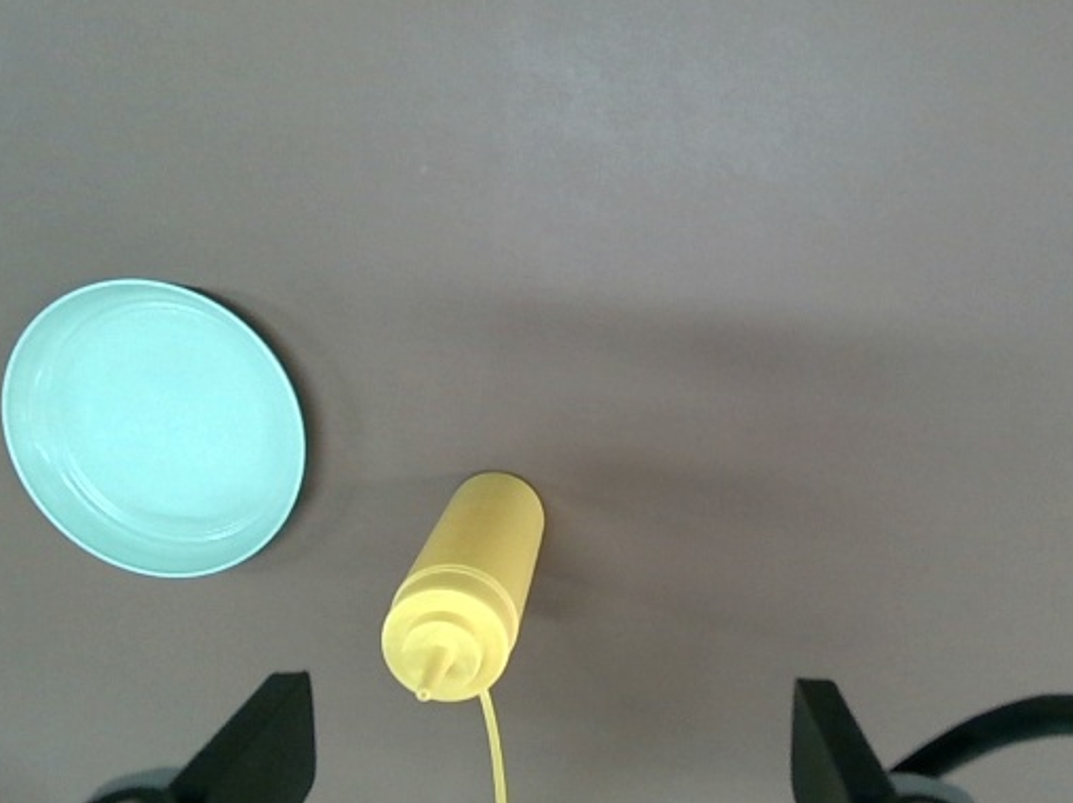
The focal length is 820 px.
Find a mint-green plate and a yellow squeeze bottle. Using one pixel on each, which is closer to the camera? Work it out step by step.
Mint-green plate: at (152, 418), depth ~ 53.8 cm
Yellow squeeze bottle: at (452, 622), depth ~ 37.9 cm
Compare the depths: 37.9 < 53.8
Answer: yellow squeeze bottle
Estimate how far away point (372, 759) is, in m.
0.601
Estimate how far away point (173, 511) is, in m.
0.555
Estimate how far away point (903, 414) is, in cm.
51.6
